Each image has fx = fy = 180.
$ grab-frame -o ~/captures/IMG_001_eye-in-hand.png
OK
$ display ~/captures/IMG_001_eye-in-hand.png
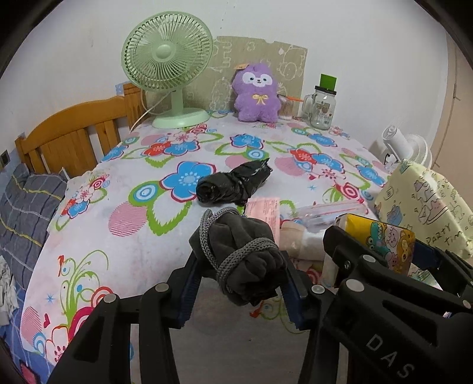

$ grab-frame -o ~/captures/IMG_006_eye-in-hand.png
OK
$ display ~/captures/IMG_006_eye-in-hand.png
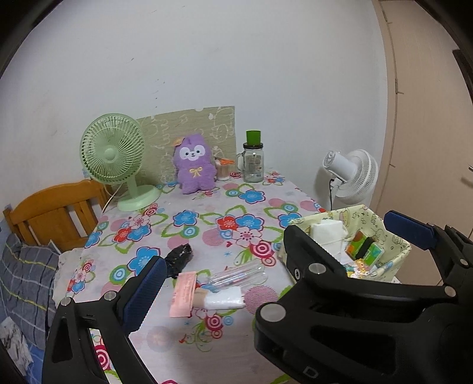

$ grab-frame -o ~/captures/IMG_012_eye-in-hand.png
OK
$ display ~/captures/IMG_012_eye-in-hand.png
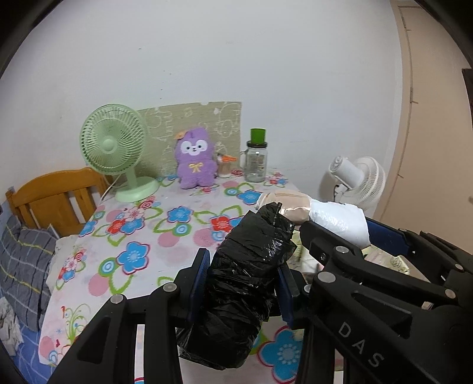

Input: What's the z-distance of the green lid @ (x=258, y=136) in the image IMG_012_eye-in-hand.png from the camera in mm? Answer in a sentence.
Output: The camera is 573 millimetres from the green lid @ (x=258, y=136) in the image IMG_012_eye-in-hand.png.
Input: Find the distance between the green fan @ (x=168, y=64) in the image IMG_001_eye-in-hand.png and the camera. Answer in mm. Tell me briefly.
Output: Depth: 288 millimetres.
